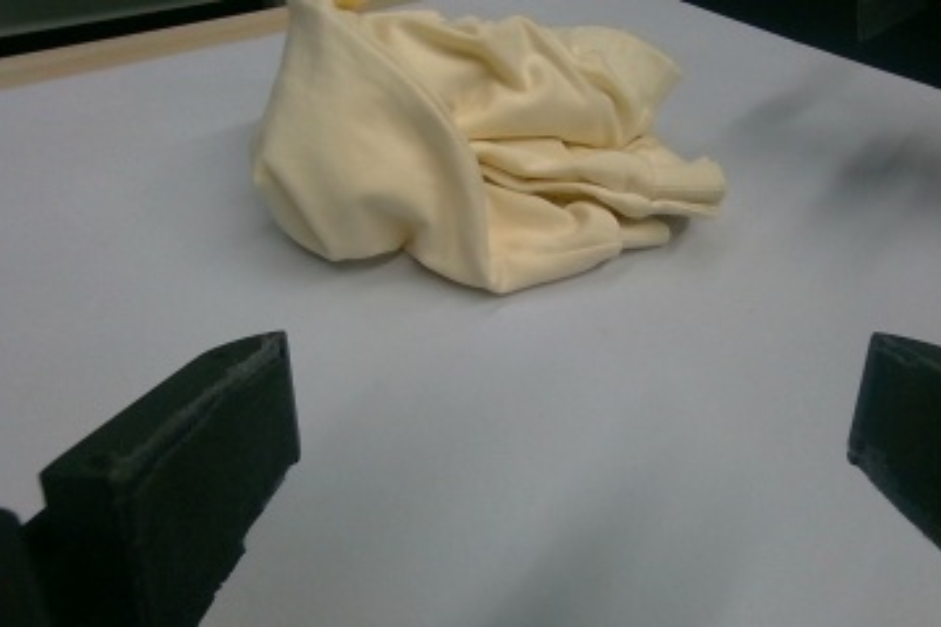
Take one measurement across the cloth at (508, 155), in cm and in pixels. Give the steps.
True span ≈ 19.9 cm
Endpoints: (261, 132), (721, 175)
Span in pixels = √((721 − 261)² + (175 − 132)²) = 462 px
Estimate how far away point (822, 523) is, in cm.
18.7
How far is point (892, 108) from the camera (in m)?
0.445
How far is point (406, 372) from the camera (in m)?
0.208
